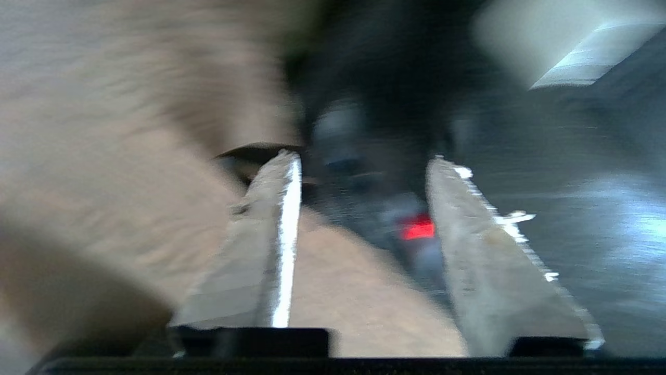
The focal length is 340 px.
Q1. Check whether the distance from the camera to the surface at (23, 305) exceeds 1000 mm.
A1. No

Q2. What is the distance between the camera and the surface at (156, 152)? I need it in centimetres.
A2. Approximately 35.2 cm

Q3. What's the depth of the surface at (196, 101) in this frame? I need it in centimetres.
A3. Approximately 31.0 cm

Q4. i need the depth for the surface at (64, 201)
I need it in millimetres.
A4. Approximately 425 mm

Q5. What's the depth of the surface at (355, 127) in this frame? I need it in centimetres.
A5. Approximately 26.9 cm

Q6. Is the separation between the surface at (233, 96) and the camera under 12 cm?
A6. No

